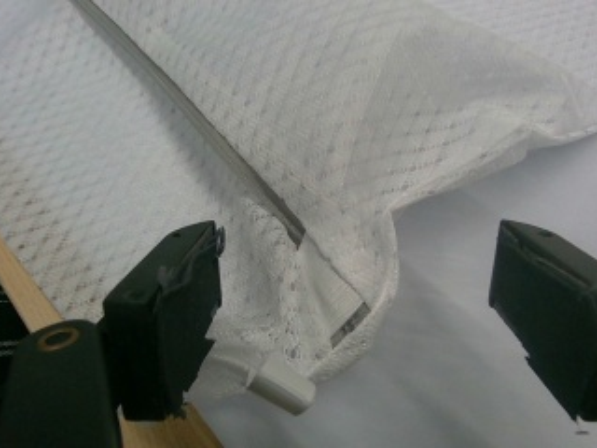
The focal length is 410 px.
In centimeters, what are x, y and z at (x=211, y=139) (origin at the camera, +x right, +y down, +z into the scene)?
(-3.2, -3.2, 15.5)

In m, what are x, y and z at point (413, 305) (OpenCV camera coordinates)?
(0.040, 0.028, 0.139)

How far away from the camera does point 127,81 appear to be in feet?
0.586

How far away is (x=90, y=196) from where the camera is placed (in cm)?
16.3

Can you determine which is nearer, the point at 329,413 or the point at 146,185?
the point at 329,413

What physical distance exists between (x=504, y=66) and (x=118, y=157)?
0.155 meters

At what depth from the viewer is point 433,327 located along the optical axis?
0.136m

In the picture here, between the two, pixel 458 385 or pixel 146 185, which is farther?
pixel 146 185

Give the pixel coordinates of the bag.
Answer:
(347, 280)

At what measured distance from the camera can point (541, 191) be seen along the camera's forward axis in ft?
0.487

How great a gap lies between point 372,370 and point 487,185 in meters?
0.082

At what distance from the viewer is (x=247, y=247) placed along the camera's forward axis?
0.435 ft

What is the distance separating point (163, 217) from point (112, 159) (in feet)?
0.134

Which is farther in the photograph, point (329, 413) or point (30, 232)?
point (30, 232)

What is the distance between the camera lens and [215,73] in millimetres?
159

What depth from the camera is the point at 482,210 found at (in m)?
0.148

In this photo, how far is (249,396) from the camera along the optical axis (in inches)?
5.25

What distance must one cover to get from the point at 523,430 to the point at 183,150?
0.505 ft
